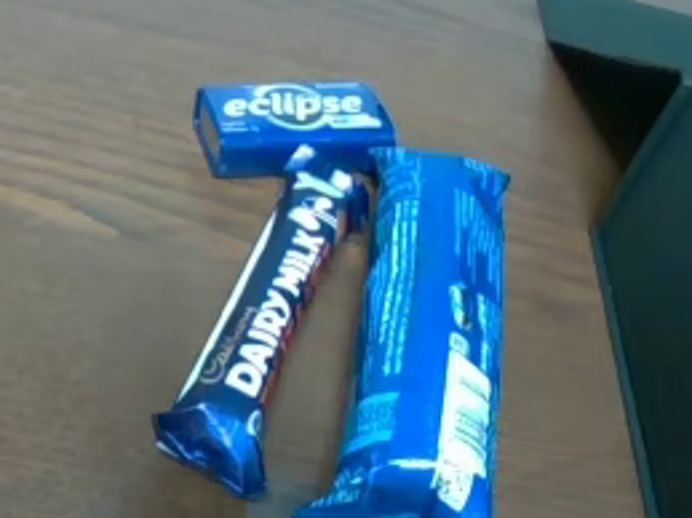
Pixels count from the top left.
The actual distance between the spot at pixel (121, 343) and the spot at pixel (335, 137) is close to 0.127 meters.
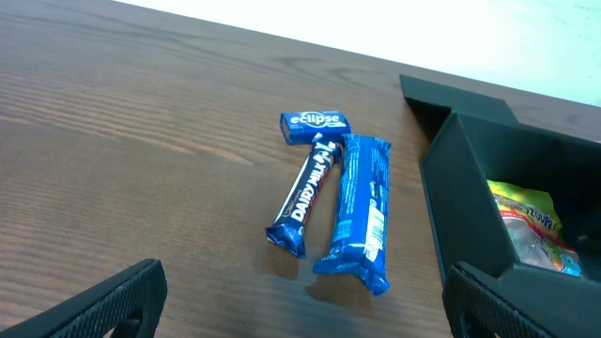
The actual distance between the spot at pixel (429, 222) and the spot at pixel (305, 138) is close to 0.159 meters.
